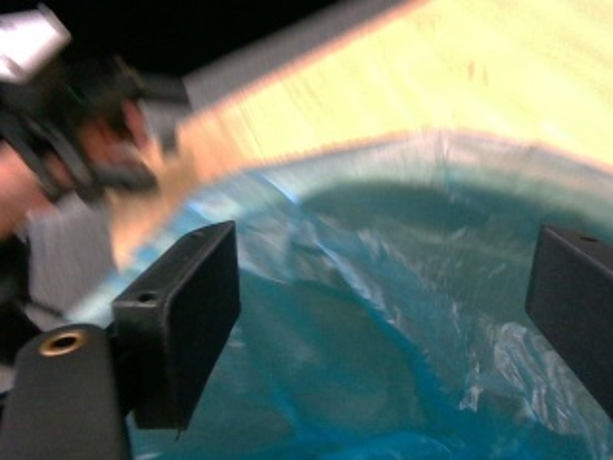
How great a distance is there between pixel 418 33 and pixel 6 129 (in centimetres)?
38.8

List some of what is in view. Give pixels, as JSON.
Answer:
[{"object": "bag", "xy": [387, 353]}]

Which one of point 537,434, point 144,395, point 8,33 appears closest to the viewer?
point 144,395

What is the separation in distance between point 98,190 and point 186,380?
0.27 m

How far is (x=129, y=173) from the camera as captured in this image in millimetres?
308

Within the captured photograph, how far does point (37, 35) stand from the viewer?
1.006ft

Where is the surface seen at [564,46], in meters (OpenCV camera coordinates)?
(0.246, -0.175, 0.376)

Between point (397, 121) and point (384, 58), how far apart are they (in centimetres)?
9.5

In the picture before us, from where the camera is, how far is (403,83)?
416 mm

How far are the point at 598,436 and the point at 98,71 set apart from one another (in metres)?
0.44

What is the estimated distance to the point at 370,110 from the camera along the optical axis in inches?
16.17

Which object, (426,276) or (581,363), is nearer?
(581,363)

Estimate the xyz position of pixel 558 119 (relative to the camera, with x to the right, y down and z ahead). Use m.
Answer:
(0.216, -0.095, 0.339)

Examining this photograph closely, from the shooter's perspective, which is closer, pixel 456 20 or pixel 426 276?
pixel 426 276

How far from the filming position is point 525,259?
29.0cm

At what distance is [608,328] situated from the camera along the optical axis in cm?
7.2

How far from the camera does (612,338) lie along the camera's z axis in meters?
0.07

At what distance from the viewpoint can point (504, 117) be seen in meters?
0.36
